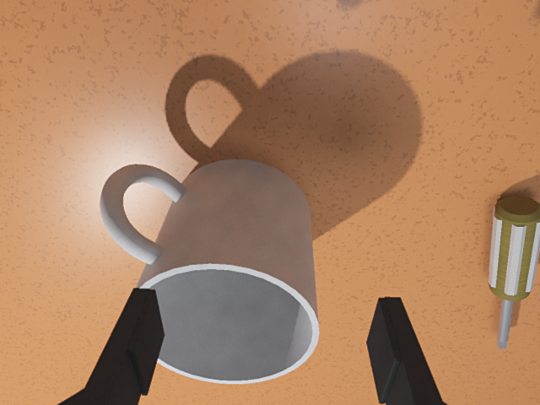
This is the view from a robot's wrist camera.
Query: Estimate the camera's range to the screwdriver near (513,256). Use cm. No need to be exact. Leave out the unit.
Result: 23
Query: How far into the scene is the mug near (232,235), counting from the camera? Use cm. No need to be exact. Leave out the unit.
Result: 17
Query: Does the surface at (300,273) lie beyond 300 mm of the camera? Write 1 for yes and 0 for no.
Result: 0
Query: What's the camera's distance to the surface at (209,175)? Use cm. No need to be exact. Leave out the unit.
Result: 22
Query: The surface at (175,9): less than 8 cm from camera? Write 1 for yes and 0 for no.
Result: 0
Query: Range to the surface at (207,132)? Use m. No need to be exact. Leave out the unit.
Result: 0.22
